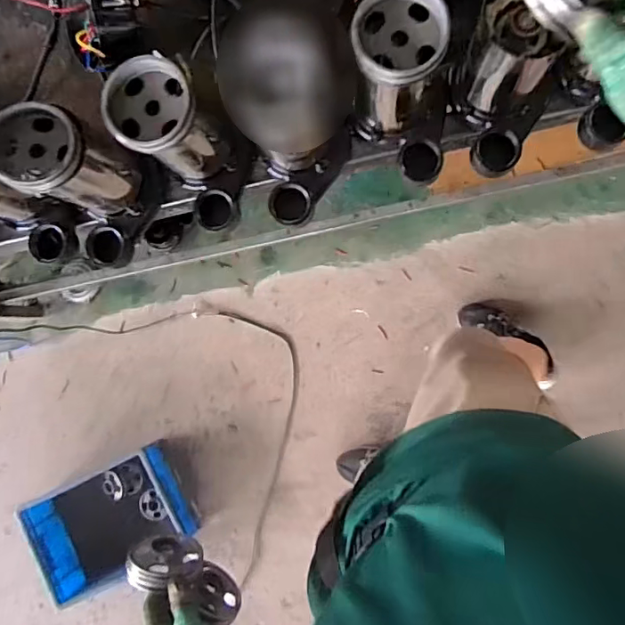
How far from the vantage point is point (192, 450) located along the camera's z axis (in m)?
1.526

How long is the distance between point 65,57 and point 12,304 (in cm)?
92.6

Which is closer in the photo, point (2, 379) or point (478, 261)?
point (478, 261)

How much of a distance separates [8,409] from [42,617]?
0.596 meters

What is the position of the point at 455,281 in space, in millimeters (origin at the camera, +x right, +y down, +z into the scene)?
(388, -83, 1446)

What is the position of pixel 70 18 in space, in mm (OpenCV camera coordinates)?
(-327, -398, 720)

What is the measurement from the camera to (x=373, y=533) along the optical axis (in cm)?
50.3

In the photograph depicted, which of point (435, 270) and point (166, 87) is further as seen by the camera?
point (435, 270)

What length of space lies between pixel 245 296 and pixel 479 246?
648 millimetres

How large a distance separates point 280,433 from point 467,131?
1047mm

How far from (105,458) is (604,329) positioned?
4.596 feet

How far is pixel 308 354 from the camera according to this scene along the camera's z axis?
4.868ft

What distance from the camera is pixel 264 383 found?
149.5 centimetres

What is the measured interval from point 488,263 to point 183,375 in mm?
900

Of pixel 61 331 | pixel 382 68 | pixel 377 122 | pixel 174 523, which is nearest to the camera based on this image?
pixel 382 68

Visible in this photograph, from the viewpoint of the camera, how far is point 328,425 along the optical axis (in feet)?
4.807

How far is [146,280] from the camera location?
1.508 metres

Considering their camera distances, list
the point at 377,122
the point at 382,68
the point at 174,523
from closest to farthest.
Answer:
the point at 382,68 → the point at 377,122 → the point at 174,523

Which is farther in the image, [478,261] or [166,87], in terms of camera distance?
[478,261]

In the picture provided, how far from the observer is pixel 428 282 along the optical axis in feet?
4.780

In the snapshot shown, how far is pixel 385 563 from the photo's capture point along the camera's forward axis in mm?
418

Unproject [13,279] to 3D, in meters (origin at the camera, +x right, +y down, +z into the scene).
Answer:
(-0.867, -0.097, 1.545)

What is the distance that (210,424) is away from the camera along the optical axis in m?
1.510
